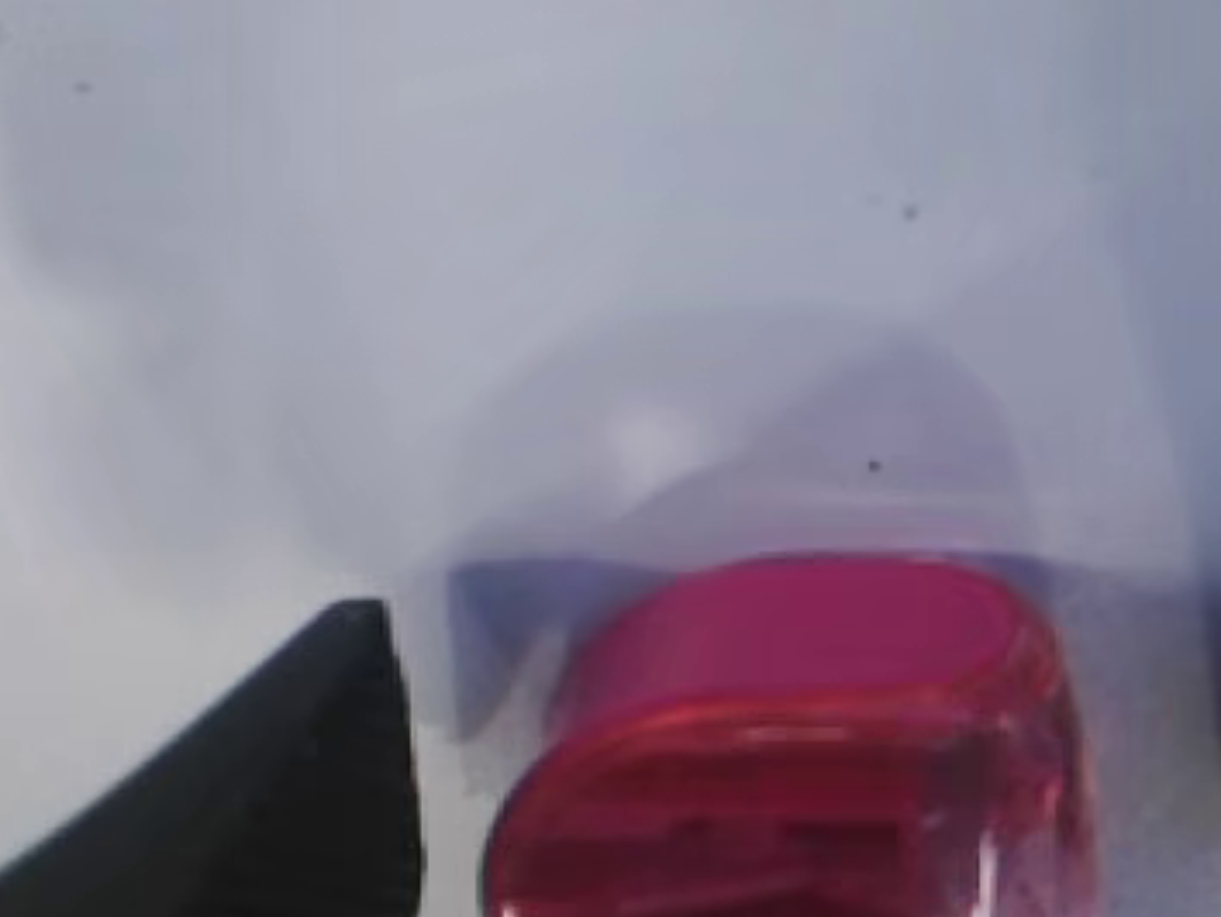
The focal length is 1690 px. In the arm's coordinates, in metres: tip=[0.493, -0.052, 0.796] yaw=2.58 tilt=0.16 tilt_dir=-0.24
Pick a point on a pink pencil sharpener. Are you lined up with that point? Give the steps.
Pink pencil sharpener: pixel (795, 856)
Going straight down, the gripper lands at: (832, 640)
Error right in the picture ≈ 0.000 m
Error up in the picture ≈ -0.006 m
Picture right, in the arm's axes = (cos(yaw), sin(yaw)) = (cos(2.58), sin(2.58)) = (-0.846, 0.533)
Picture up, in the arm's axes = (-sin(yaw), cos(yaw)) = (-0.533, -0.846)
Move = error right * picture right + error up * picture up = 0.000 * (-0.846, 0.533) + (-0.006) * (-0.533, -0.846) = (0.003, 0.005) m
New position = tip + move = (0.493, -0.052) + (0.003, 0.005) = (0.496, -0.047) m
Distance to move = sqrt(0.003^2 + 0.005^2) = 0.006 m
Lined up (within 0.02 m)? 0.006 < 0.02, so yes
